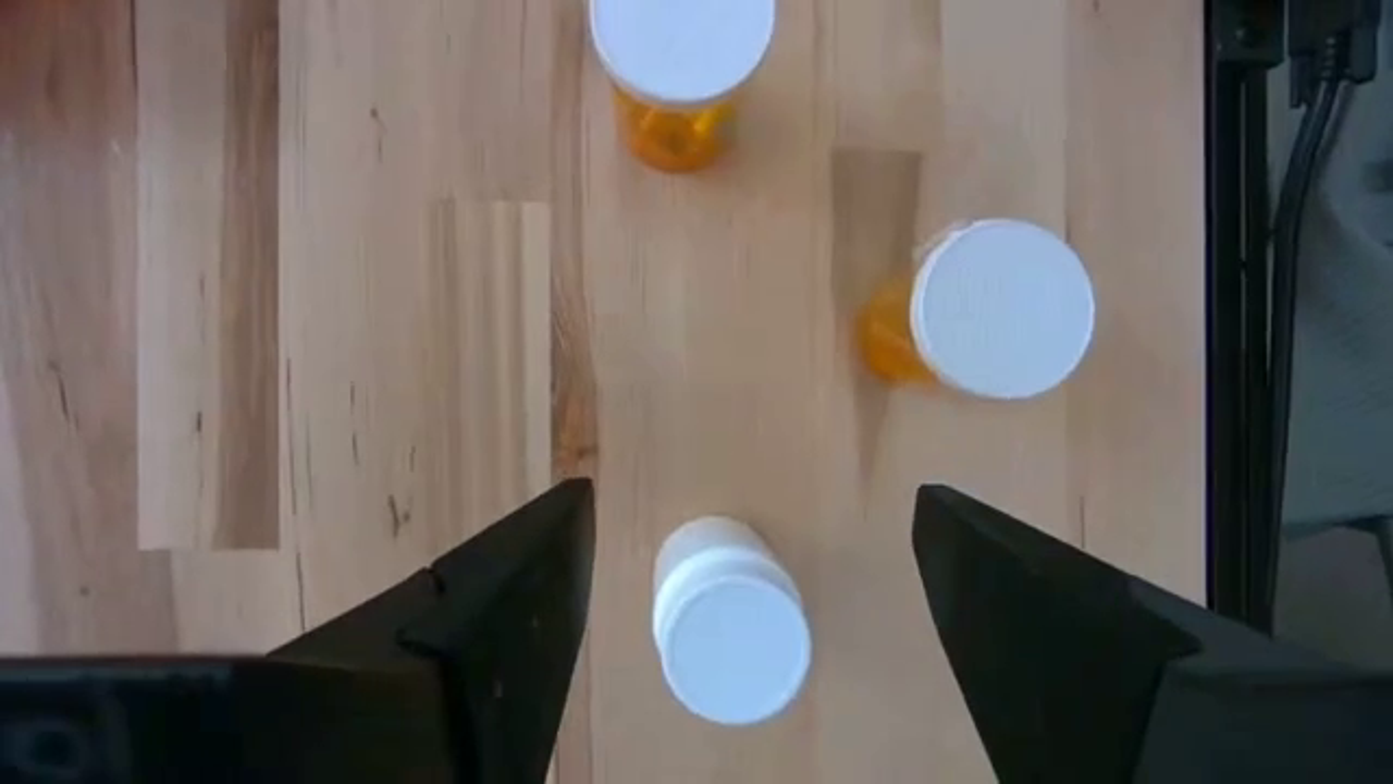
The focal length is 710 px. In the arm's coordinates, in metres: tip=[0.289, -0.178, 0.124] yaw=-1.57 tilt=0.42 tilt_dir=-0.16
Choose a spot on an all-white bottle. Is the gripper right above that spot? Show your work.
All-white bottle: pixel (734, 628)
Spot straight below the gripper: (706, 483)
Error right in the picture ~ 0.001 m
Error up in the picture ~ -0.031 m
Picture right, in the arm's axes = (cos(yaw), sin(yaw)) = (cos(-1.57), sin(-1.57)) = (0.001, -1.000)
Picture up, in the arm's axes = (-sin(yaw), cos(yaw)) = (1.000, 0.001)
Move = error right * picture right + error up * picture up = 0.001 * (0.001, -1.000) + (-0.031) * (1.000, 0.001) = (-0.031, -0.001) m
New position = tip + move = (0.289, -0.178) + (-0.031, -0.001) = (0.258, -0.179) m
Distance to move = sqrt((-0.031)**2 + (-0.001)**2) = 0.031 m
Lined up (within 0.02 m)? 0.031 >= 0.02, so no
